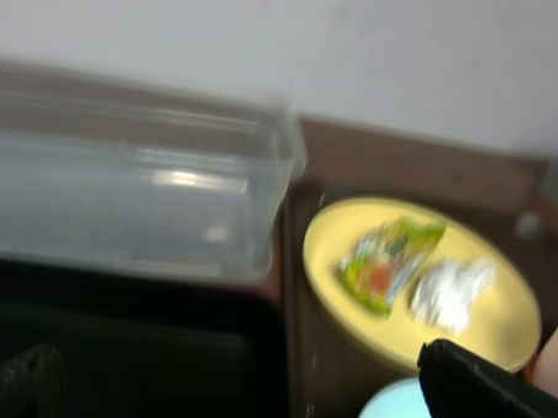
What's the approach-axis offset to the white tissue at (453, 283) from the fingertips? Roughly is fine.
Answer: 18 cm
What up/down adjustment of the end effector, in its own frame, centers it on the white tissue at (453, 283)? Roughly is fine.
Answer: down 10 cm
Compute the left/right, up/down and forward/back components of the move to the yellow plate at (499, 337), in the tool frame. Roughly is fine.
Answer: right 19 cm, down 14 cm, forward 16 cm
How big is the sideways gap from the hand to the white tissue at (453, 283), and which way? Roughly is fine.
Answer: right 16 cm
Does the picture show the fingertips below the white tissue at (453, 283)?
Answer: yes
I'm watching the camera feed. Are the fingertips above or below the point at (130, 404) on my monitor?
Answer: above
